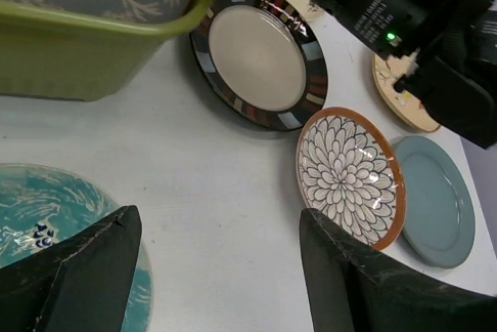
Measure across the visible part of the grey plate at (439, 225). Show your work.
Physical span: about 21.9 cm
Opposite edges: (430, 140), (443, 267)
Span in pixels = sqrt((443 - 430)^2 + (267 - 140)^2) = 128 px
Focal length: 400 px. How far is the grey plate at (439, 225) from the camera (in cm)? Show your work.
Depth = focal length * physical span / span in pixels = 400 * 21.9 / 128 = 68.4 cm
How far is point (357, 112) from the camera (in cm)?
64.5
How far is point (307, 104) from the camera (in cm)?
56.0
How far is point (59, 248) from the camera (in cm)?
10.0
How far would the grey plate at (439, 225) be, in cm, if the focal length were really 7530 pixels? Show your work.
Depth = focal length * physical span / span in pixels = 7530 * 21.9 / 128 = 1288.3 cm
